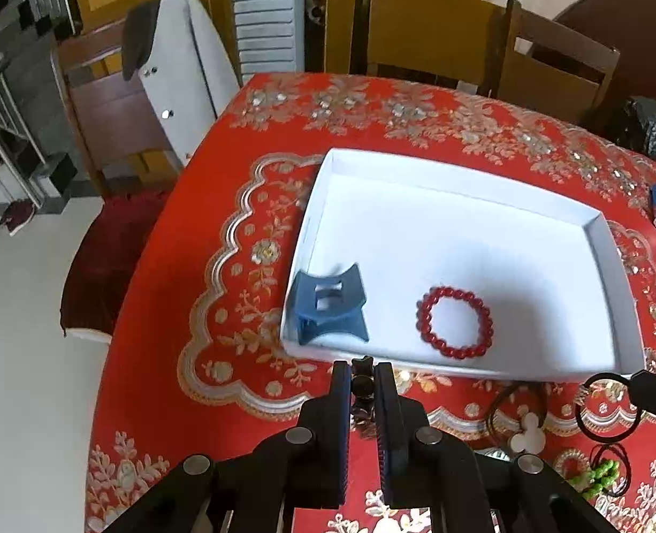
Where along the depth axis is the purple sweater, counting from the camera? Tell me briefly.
I don't see a purple sweater.
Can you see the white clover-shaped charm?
Yes
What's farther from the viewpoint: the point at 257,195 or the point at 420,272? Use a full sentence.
Ranking the point at 257,195 and the point at 420,272 by depth, the farther comes out as the point at 257,195.
